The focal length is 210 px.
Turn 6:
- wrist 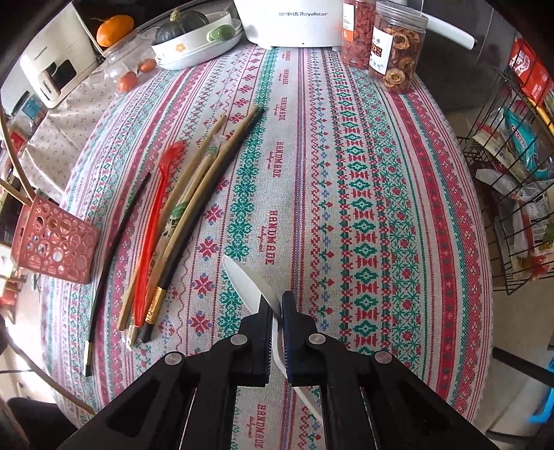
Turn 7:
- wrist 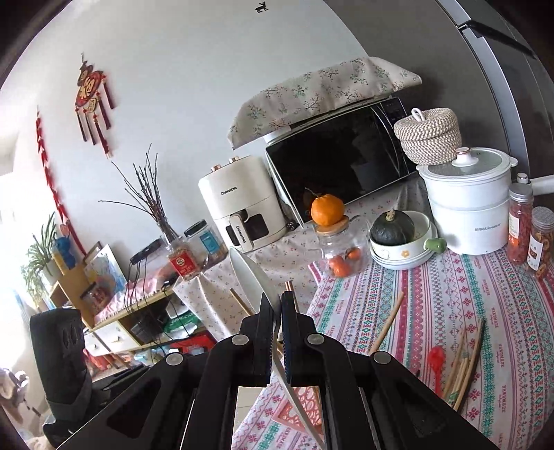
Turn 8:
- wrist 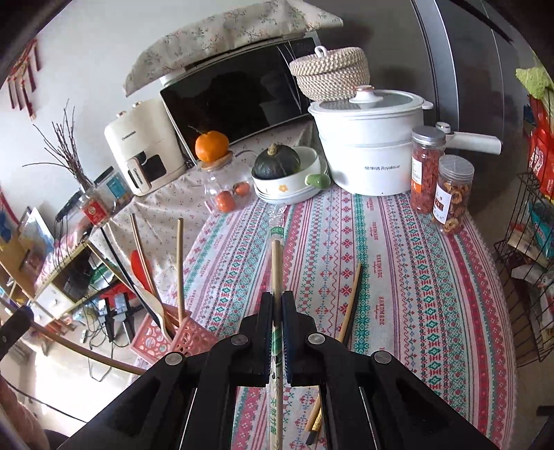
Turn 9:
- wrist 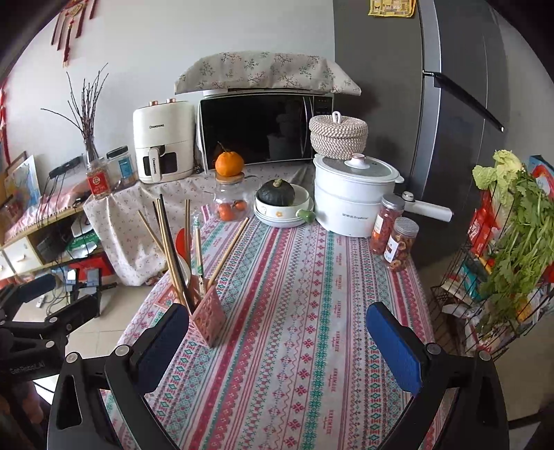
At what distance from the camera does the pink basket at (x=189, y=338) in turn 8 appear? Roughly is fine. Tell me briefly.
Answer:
That's 8 inches.
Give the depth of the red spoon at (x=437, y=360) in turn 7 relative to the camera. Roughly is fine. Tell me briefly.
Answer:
8 inches from the camera.
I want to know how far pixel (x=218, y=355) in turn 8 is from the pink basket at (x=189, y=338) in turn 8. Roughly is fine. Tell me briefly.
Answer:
Just about 6 inches.
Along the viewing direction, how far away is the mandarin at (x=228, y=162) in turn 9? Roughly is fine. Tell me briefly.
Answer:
Its depth is about 21 inches.
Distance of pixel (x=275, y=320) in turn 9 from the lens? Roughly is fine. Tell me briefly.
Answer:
The camera is 14 inches from pixel (x=275, y=320) in turn 9.
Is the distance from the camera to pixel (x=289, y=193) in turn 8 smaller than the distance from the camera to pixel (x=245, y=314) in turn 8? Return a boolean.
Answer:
false
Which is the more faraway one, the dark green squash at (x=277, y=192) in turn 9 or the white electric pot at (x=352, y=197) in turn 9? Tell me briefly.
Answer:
The farther one is the dark green squash.
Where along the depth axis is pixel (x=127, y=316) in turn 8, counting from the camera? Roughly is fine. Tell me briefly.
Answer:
I'd say 27 inches.
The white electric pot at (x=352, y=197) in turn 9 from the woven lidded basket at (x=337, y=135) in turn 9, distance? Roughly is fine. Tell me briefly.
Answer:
About 6 inches apart.
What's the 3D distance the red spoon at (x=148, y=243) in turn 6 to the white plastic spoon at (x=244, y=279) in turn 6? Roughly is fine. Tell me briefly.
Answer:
It's about 4 inches.
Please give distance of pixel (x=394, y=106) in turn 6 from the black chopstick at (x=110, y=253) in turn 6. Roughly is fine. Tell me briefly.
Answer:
That's roughly 13 inches.
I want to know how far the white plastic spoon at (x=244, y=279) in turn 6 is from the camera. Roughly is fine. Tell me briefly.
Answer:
About 5 inches.
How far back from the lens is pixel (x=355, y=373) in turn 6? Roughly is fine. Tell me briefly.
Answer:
Roughly 2 inches from the viewpoint.
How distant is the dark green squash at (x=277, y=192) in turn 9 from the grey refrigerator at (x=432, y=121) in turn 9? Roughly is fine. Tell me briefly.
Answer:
My estimate is 20 inches.
